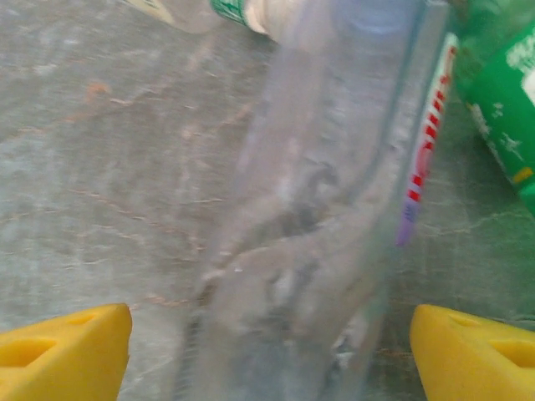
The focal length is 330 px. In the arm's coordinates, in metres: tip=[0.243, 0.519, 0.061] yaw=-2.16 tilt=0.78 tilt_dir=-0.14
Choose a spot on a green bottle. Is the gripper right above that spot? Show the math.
Green bottle: pixel (495, 68)
Where the gripper would land: (310, 308)
Gap right in the image ≈ 0.062 m
Gap up in the image ≈ 0.061 m
Image right, in the arm's axes = (cos(yaw), sin(yaw)) = (cos(-2.16), sin(-2.16)) = (-0.556, -0.831)
Image up, in the arm's axes = (-sin(yaw), cos(yaw)) = (0.831, -0.556)
Move = gap right × image right + gap up × image up = 0.062 × (-0.556, -0.831) + 0.061 × (0.831, -0.556) = (0.016, -0.085) m
Goal = tip + move = (0.243, 0.519) + (0.016, -0.085) = (0.259, 0.434) m
Length of the move = √(0.016² + (-0.085)²) = 0.086 m
Lined up (within 0.02 m)? 0.086 ≥ 0.02, so no
